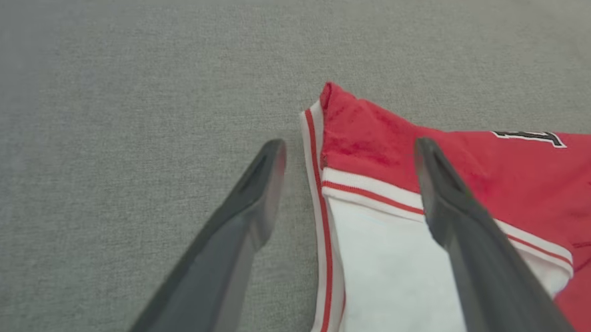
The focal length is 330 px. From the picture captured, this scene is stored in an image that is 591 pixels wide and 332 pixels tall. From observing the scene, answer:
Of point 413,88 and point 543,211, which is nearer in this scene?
point 543,211

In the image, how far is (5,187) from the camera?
18.7 centimetres

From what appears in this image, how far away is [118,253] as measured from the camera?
0.177 m

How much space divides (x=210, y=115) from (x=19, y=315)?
13.4 centimetres

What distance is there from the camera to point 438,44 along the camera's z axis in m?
0.285

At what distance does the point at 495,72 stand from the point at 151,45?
293 mm

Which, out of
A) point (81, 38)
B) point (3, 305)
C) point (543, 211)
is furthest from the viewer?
point (81, 38)

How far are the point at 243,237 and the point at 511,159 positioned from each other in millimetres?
217

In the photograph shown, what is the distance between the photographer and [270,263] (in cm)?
18.1

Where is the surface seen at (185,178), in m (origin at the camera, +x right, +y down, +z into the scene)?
(-0.062, 0.006, 0.197)

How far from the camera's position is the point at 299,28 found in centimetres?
27.4

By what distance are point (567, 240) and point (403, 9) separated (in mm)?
253

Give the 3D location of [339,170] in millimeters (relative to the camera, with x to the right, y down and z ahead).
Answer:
(27, 2, 197)

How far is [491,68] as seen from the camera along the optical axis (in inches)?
10.89

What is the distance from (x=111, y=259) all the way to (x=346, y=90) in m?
0.177

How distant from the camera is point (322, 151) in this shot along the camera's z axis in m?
0.206

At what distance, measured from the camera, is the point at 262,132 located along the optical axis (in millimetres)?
216

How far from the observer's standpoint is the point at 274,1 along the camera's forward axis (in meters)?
0.293

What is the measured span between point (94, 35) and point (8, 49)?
0.181ft

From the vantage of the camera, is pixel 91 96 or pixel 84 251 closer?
pixel 84 251

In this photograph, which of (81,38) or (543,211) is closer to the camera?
(543,211)

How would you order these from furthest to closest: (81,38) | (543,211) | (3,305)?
(81,38) → (543,211) → (3,305)

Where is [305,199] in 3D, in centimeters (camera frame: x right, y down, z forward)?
(0.6, 1.9, 19.9)
